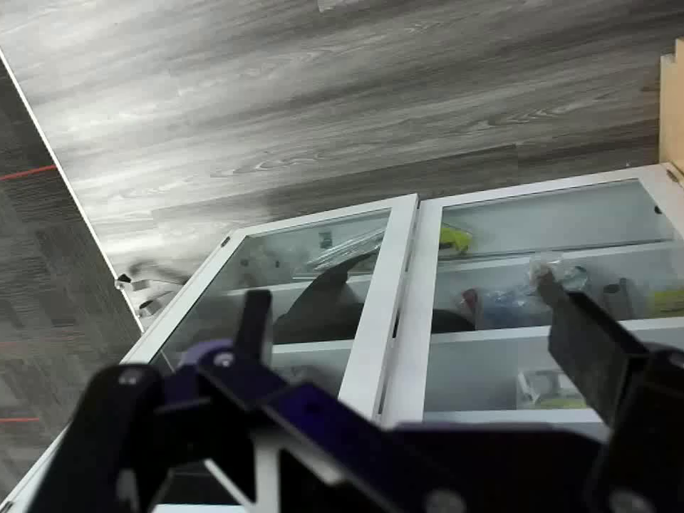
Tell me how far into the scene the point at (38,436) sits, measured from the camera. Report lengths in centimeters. 276.5 centimeters
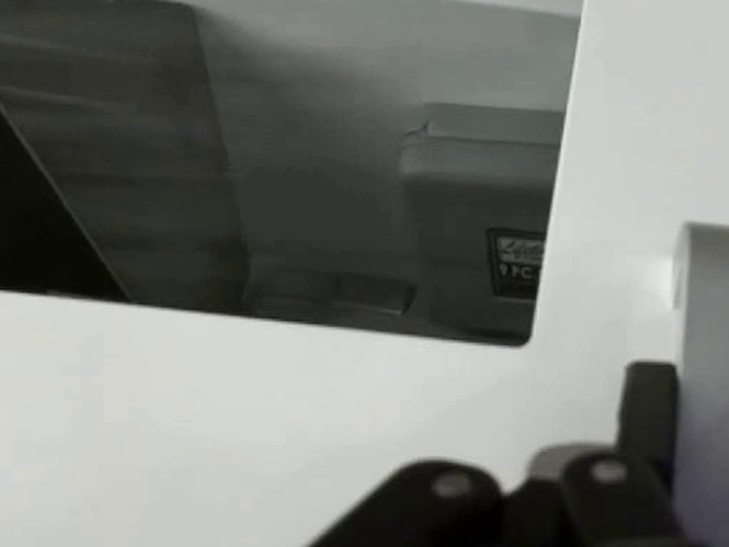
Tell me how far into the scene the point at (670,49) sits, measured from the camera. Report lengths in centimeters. 25.0 centimeters
